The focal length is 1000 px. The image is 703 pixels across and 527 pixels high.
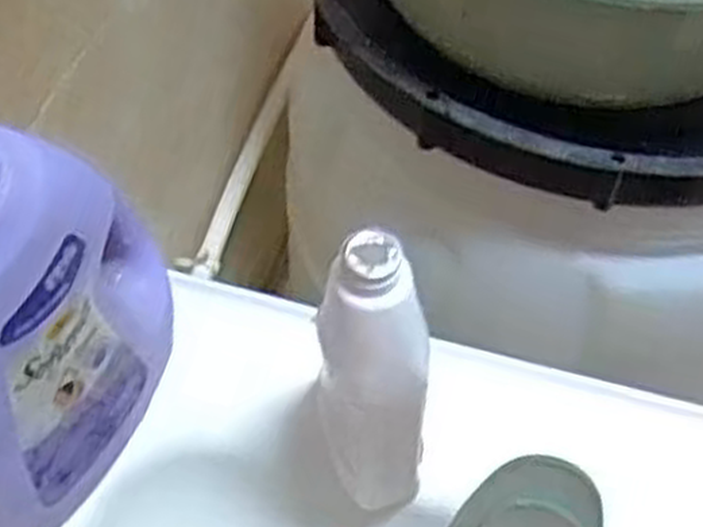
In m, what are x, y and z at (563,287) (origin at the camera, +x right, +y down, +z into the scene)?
(0.165, 0.019, 0.769)

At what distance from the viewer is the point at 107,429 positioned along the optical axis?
56.0 centimetres

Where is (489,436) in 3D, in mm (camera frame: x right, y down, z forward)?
(89, 111, 642)

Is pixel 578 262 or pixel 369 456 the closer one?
pixel 369 456

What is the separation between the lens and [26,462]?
1.658 ft

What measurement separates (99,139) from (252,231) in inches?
15.49

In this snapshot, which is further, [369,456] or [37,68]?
[37,68]

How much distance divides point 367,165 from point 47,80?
0.837 ft

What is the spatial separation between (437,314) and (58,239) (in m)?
0.412

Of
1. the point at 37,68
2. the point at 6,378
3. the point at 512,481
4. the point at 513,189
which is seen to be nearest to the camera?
the point at 6,378

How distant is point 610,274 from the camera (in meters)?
0.756

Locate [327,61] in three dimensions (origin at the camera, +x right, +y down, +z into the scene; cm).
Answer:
(-2.0, -16.8, 83.1)

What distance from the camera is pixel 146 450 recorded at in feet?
2.188

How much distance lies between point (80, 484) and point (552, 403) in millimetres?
283

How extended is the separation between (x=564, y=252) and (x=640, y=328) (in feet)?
0.309

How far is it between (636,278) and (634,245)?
0.035m

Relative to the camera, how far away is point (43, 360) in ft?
1.549

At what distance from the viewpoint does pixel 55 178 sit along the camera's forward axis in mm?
469

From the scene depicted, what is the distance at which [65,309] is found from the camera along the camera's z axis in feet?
1.543

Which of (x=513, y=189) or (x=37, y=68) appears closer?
(x=37, y=68)

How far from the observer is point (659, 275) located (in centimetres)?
75.7

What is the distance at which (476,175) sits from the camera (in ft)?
2.371

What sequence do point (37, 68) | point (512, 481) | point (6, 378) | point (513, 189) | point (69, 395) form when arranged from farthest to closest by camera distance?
point (513, 189), point (37, 68), point (512, 481), point (69, 395), point (6, 378)
